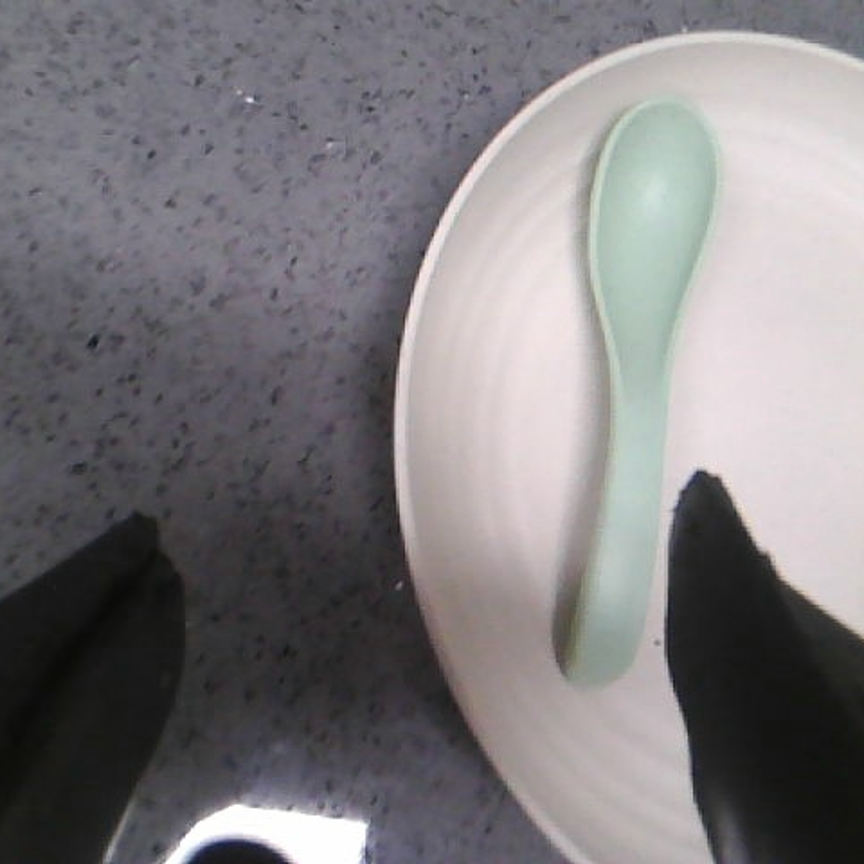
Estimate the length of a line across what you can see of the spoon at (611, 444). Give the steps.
Real span ≈ 15.4 cm
Endpoints: (572, 683), (668, 101)
Span in the image = √((668 - 572)² + (683 - 101)²) = 590 px
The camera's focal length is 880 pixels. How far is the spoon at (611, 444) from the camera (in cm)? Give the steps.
Depth = focal length × real span / span in the image = 880 × 15.4 / 590 = 23.0 cm
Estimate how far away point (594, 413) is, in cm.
23.5
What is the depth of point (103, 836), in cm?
8.8
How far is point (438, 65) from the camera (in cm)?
24.9
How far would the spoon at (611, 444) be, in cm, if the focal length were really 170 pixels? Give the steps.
Depth = focal length × real span / span in the image = 170 × 15.4 / 590 = 4.4 cm
